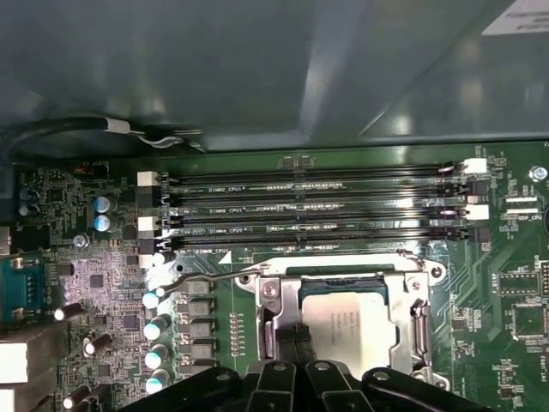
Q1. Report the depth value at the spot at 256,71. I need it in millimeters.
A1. Looks like 87 millimeters.

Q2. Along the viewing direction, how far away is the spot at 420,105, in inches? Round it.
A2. Somewhere near 4 inches.

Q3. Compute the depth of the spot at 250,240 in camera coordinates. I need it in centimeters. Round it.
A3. It's roughly 17 centimeters from the lens.

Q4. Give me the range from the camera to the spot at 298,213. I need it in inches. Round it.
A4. The depth is 7 inches.

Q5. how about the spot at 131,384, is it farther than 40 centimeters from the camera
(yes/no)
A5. No

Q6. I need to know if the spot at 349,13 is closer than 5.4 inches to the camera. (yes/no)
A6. Yes

